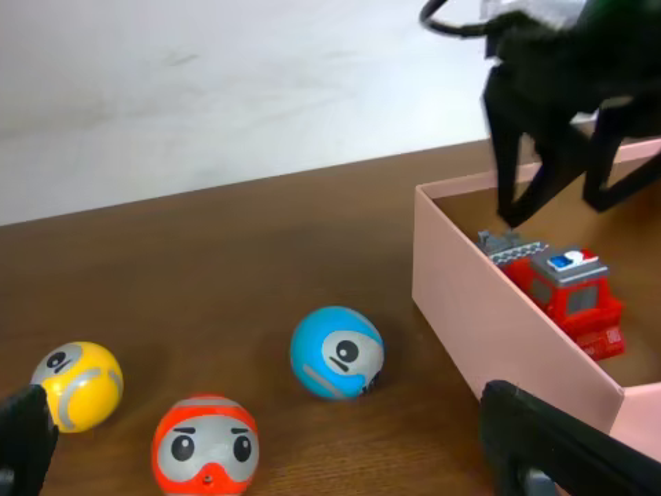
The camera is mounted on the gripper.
Q: If x runs from the photo's left edge rightward, is the blue ball at [338, 349]'s x minus the yellow ball at [77, 374]'s x negative?
A: No
Q: If your gaze crosses the photo side to side and lands on the blue ball at [338, 349] later than the yellow ball at [77, 374], which edge is it heading toward, left or right?
A: Right
